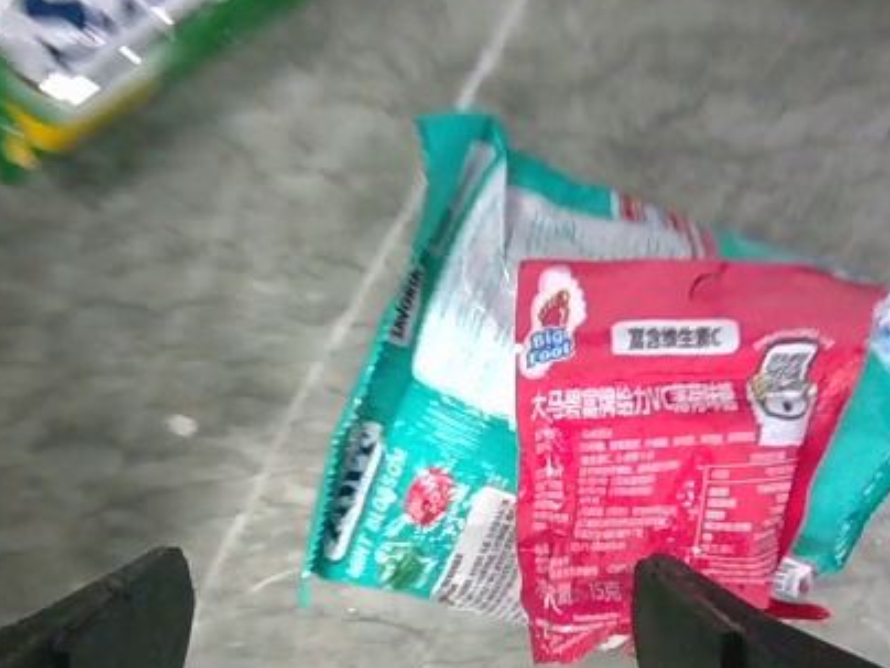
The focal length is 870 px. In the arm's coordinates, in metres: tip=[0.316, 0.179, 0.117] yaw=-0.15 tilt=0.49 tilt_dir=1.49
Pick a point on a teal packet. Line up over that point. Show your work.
Teal packet: pixel (432, 433)
Going straight down, the gripper lands at: (444, 418)
Offset right in the picture ≈ -0.002 m
Offset up in the picture ≈ -0.004 m
Picture right, in the arm's axes = (cos(yaw), sin(yaw)) = (cos(-0.15), sin(-0.15)) = (0.989, -0.149)
Picture up, in the arm's axes = (-sin(yaw), cos(yaw)) = (0.149, 0.989)
Move = offset right × picture right + offset up × picture up = -0.002 × (0.989, -0.149) + (-0.004) × (0.149, 0.989) = (-0.003, -0.004) m
Target = tip + move = (0.316, 0.179) + (-0.003, -0.004) = (0.313, 0.175) m
Distance to move = √((-0.003)² + (-0.004)²) = 0.005 m
Lined up before the move (within 0.02 m)? 0.005 < 0.02, so yes
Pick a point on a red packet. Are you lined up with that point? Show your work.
Red packet: pixel (661, 433)
Going straight down, the gripper lands at: (444, 418)
Offset right in the picture ≈ 0.051 m
Offset up in the picture ≈ 0.002 m
Picture right, in the arm's axes = (cos(yaw), sin(yaw)) = (cos(-0.15), sin(-0.15)) = (0.989, -0.149)
Picture up, in the arm's axes = (-sin(yaw), cos(yaw)) = (0.149, 0.989)
Move = offset right × picture right + offset up × picture up = 0.051 × (0.989, -0.149) + 0.002 × (0.149, 0.989) = (0.051, -0.006) m
Target = tip + move = (0.316, 0.179) + (0.051, -0.006) = (0.367, 0.173) m
Distance to move = √(0.051² + (-0.006)²) = 0.051 m
Lined up (within 0.02 m)? 0.051 ≥ 0.02, so no
